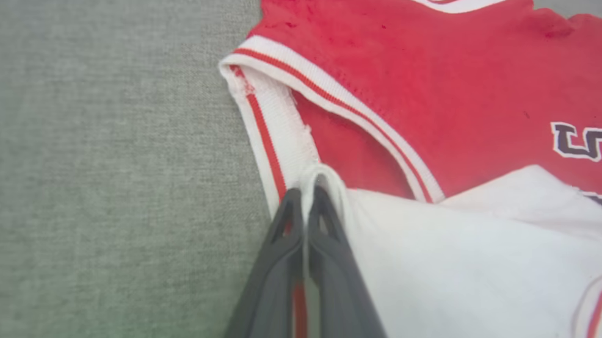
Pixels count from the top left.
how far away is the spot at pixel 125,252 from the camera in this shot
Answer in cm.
~9.1 centimeters
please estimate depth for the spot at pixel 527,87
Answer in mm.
~161 millimeters
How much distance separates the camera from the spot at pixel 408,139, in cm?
~12.6 centimeters
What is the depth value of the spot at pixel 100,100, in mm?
~111 millimeters
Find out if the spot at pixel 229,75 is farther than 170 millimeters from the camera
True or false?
false
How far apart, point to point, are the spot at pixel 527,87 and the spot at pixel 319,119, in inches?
~5.1 inches
